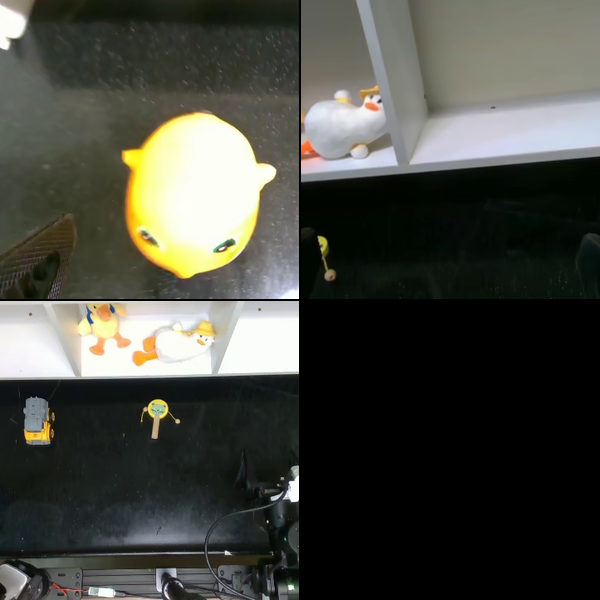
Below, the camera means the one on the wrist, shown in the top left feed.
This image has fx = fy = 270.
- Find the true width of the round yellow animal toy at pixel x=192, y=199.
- about 6.5 cm
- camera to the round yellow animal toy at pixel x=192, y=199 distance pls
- about 9.7 cm
